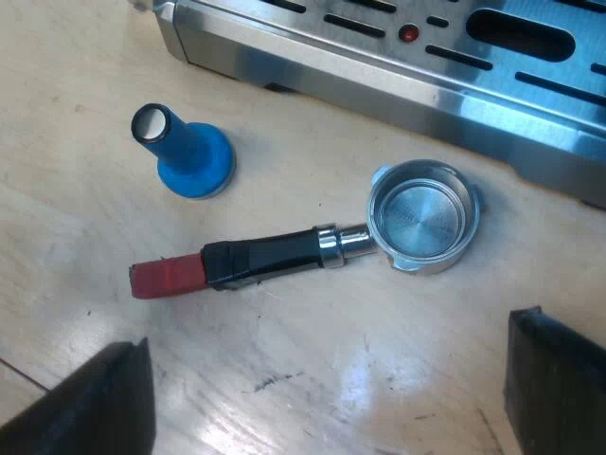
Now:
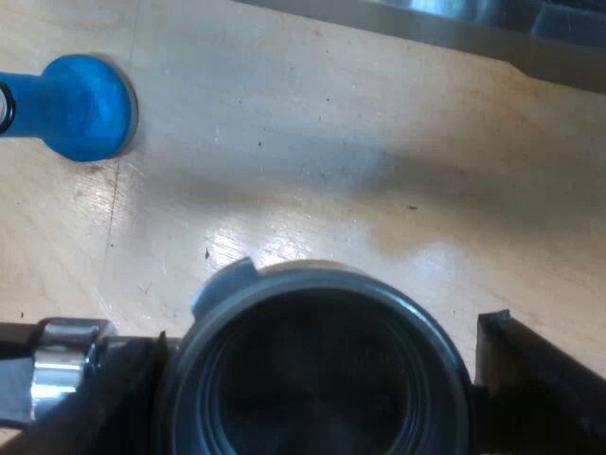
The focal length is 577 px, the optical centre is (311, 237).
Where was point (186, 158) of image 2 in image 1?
[261, 208]
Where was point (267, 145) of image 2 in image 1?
[325, 206]
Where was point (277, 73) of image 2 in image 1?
[343, 159]
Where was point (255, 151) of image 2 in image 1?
[315, 209]
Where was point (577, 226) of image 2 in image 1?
[551, 294]
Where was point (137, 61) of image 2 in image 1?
[244, 138]
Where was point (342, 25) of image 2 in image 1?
[394, 134]
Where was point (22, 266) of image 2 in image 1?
[105, 273]
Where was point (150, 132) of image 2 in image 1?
[239, 186]
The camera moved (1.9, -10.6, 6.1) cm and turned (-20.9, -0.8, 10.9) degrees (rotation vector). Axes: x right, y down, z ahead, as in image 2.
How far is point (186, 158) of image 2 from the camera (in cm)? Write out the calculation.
In image 1: (261, 208)
Lens distortion: small
Without the rotation = (261, 208) rotated by (20.9, 0.8, -10.9) degrees = (239, -5)
Disparity in y = -5 - 158 = -163 px
Pixels from centre = -5 - 237 = -242 px
Depth = (focal length × move down - pixels from centre × move ahead) / disparity = (577 × (-10.6) - (-242) × 6.1) / (-163) = (-6116.2 - (-1476.2)) / (-163) = -4640 / (-163) = 28.5 cm
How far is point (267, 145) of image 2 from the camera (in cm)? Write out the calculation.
In image 1: (325, 206)
Lens distortion: small
Without the rotation = (325, 206) rotated by (20.9, 0.8, -10.9) degrees = (307, -21)
Disparity in y = -21 - 145 = -166 px
Pixels from centre = -21 - 237 = -258 px
Depth = (focal length × move down - pixels from centre × move ahead) / disparity = (577 × (-10.6) - (-258) × 6.1) / (-166) = (-6116.2 - (-1573.8)) / (-166) = -4542.4 / (-166) = 27.4 cm
